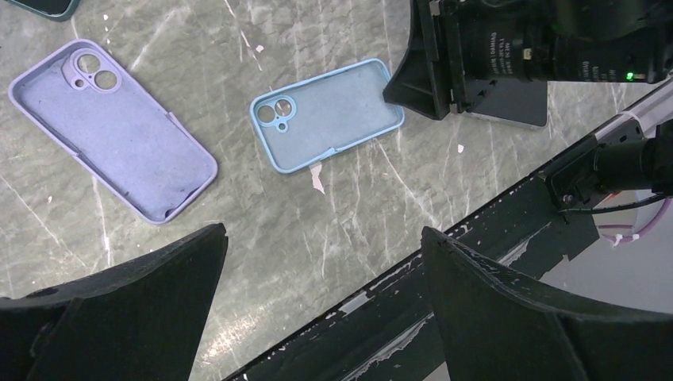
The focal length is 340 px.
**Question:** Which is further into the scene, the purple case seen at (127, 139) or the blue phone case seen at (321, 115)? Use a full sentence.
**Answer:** Of the purple case seen at (127, 139) and the blue phone case seen at (321, 115), the one farther from the camera is the blue phone case.

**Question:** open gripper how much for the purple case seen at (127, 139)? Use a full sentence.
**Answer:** From the image, the width of the purple case seen at (127, 139) is estimated at 3.0 inches.

